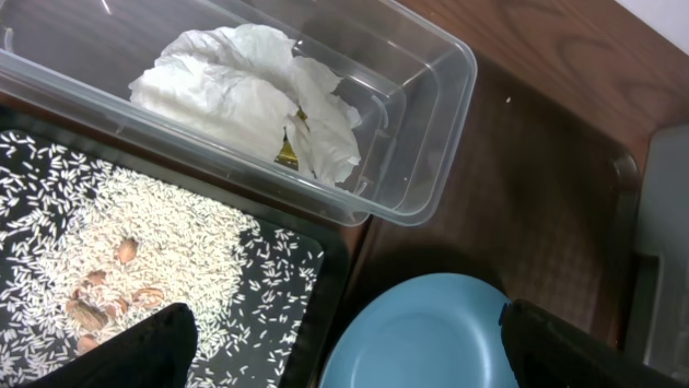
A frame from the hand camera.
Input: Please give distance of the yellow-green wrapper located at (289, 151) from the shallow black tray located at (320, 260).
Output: Approx. 10.1cm
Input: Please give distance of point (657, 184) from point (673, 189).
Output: Approx. 1.8cm
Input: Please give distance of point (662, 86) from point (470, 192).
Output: Approx. 34.6cm
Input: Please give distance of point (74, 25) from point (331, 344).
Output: Approx. 31.4cm
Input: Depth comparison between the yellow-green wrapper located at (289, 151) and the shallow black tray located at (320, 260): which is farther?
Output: The shallow black tray
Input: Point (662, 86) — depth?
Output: Approx. 46.4cm
